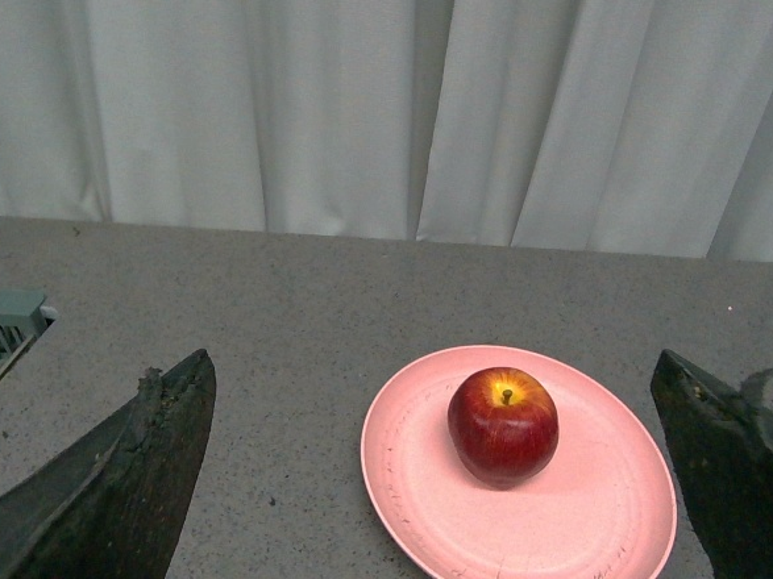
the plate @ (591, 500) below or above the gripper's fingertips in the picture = Below
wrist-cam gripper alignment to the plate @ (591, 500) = Right 0.145 meters and down 0.269 meters
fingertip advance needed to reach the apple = 0.173 meters
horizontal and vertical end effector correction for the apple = Right 0.073 meters and down 0.201 meters
